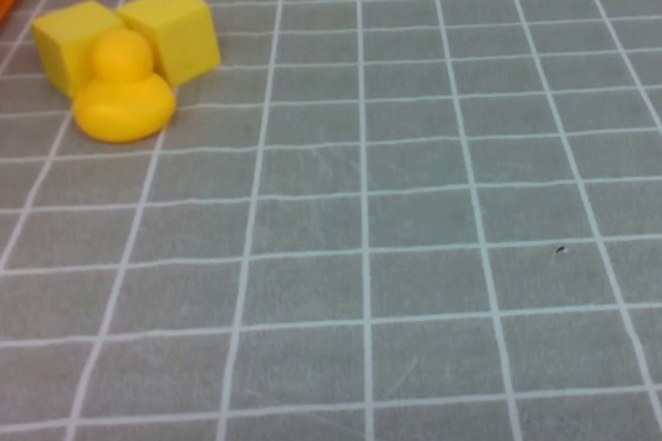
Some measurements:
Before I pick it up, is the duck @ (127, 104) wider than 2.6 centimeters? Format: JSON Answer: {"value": true}
